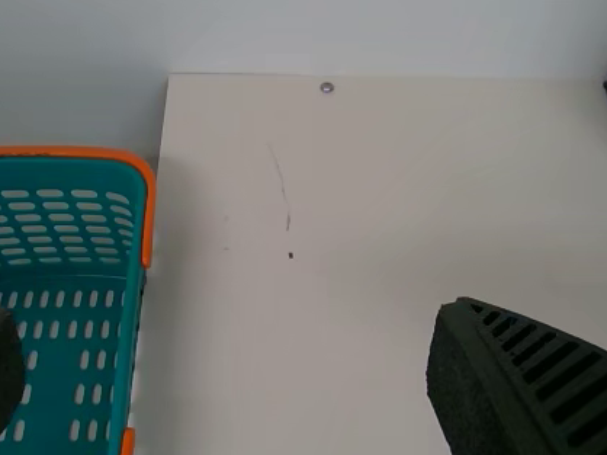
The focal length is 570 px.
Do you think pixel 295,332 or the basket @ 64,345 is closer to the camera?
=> pixel 295,332
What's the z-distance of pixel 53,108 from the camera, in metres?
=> around 0.660 metres
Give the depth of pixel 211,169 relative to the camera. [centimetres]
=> around 55.4 centimetres
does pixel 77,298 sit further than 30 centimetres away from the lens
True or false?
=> true
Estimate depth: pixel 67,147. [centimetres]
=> around 50.7 centimetres
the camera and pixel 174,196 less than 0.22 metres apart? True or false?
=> false
